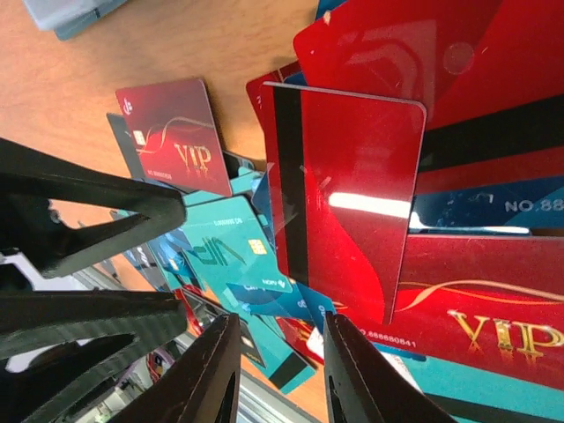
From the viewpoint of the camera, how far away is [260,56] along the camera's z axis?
118mm

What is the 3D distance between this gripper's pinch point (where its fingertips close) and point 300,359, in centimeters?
13.7

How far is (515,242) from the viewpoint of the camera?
88mm

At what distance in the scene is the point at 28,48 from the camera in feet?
0.81

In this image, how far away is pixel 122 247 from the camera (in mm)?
156

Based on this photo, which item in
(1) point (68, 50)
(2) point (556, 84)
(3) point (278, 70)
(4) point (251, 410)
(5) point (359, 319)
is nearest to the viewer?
(2) point (556, 84)

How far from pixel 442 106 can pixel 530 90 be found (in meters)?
0.02

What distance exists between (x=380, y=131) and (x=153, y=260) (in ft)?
0.86

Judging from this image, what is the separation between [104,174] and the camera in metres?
0.13

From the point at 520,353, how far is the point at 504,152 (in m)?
0.07

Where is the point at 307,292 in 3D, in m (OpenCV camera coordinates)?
(0.013, 0.038, 0.157)

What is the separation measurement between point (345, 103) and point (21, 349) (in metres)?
0.11

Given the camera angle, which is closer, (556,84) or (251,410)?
(556,84)

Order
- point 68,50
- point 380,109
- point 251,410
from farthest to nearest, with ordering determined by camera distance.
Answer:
1. point 251,410
2. point 68,50
3. point 380,109

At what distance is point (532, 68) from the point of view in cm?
6.9

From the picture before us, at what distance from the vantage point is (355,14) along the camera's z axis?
8.4 centimetres

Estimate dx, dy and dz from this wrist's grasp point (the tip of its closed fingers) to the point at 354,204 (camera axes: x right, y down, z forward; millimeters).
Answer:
(24, -35, 18)

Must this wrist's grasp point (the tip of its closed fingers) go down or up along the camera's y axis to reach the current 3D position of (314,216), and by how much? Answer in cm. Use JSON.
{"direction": "up", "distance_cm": 3.1}

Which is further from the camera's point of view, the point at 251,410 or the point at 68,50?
the point at 251,410

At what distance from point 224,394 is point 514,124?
0.290 ft

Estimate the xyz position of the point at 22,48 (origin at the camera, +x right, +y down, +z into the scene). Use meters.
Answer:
(-0.191, -0.119, 0.255)

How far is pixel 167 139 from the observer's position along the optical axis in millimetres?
180

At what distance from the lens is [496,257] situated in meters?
0.09

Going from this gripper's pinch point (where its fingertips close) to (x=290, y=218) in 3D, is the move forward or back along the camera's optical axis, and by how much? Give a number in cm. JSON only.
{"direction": "forward", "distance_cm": 4.2}

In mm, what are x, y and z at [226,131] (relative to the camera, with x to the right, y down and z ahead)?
(-23, -34, 151)

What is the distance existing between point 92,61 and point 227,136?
4.28 inches

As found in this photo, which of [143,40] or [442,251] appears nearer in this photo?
[442,251]
